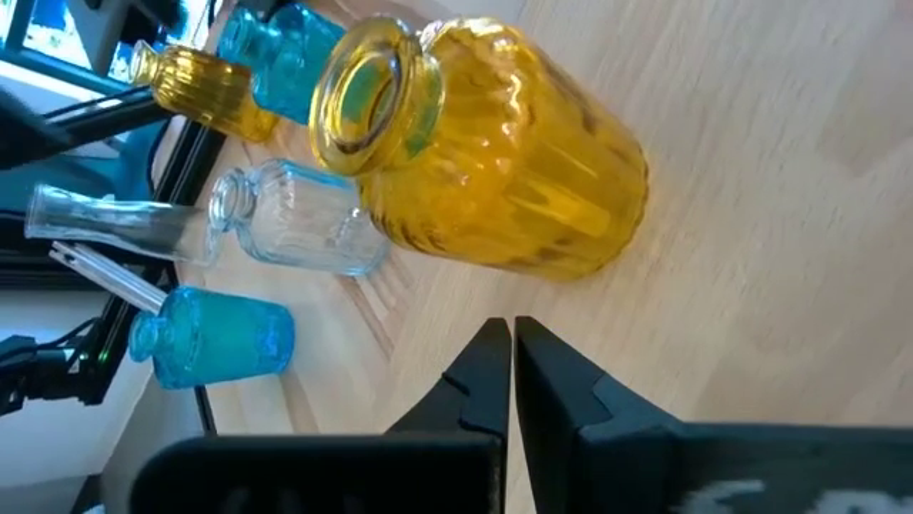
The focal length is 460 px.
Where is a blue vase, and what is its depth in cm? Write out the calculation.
Pixel: (217, 337)
Edge pixels: (211, 291), (211, 383)
Apparent size = 383 - 291 = 92 px
Real size ~ 6.3 cm
Depth = focal length * real size / apparent size = 460 * 6.3 / 92 = 31.5 cm
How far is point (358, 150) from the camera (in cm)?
10.2
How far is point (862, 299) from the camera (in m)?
0.115
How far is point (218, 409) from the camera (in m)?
0.424
